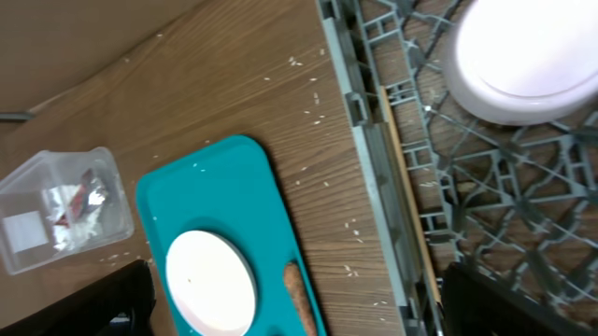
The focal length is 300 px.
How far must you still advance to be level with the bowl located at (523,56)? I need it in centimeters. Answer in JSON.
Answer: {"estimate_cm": 14.3}
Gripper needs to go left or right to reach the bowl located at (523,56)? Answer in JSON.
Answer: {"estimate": "right"}
